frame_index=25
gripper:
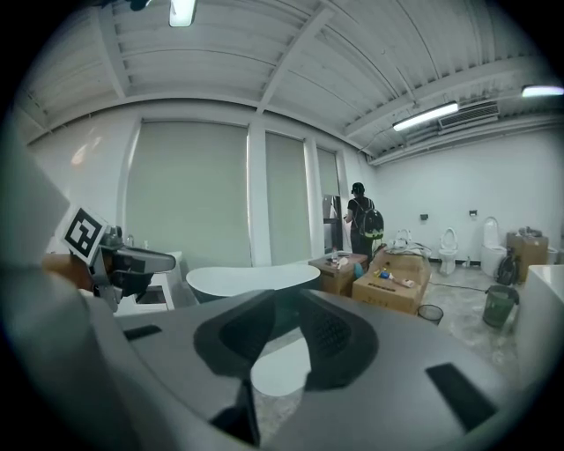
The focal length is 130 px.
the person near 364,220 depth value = 5.4ft
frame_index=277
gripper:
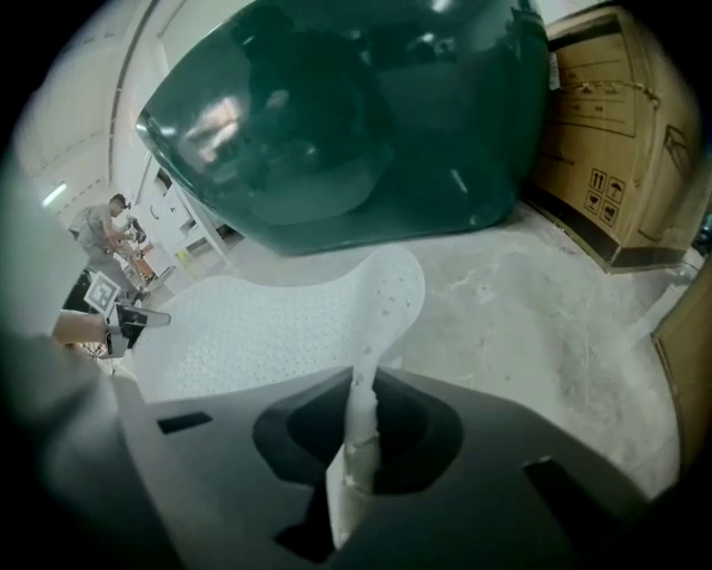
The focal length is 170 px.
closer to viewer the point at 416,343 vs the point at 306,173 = the point at 416,343
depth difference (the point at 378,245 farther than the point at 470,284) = 0.5ft
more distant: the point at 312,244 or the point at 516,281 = the point at 312,244
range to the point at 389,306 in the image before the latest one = 2.6ft
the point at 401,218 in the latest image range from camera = 1.1ft
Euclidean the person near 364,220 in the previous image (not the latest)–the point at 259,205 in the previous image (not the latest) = 4.6ft
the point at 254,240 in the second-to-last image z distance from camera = 5.2ft
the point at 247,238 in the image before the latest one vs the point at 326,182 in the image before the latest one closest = the point at 247,238 in the image before the latest one
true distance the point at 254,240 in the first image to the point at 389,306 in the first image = 5.0ft
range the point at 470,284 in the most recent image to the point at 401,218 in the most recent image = 0.6ft
